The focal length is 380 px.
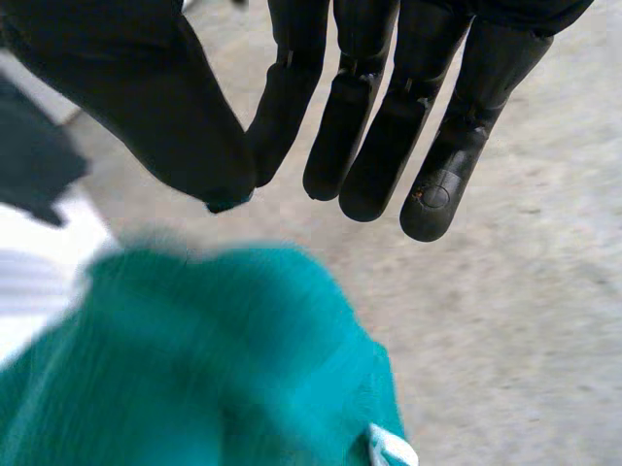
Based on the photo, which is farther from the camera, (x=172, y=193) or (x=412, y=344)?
(x=172, y=193)

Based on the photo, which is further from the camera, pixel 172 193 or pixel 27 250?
pixel 172 193

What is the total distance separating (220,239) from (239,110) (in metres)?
0.249

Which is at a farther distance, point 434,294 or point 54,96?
point 54,96

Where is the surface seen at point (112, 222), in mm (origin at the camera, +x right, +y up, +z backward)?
(-386, 14, -754)

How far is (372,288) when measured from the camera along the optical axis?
23.72 inches

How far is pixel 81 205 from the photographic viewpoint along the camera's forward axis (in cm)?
73.2

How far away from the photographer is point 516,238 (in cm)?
56.3

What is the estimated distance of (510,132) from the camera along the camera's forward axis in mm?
594

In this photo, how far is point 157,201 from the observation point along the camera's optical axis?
0.736m

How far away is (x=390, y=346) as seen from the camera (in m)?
0.580

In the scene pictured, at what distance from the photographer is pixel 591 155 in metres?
0.559

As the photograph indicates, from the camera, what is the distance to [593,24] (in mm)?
592

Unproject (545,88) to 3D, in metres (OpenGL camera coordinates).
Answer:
(0.372, 0.221, -0.592)

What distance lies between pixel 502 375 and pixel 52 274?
644 mm

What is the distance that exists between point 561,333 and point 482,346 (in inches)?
4.14

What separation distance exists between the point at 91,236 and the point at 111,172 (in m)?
0.161
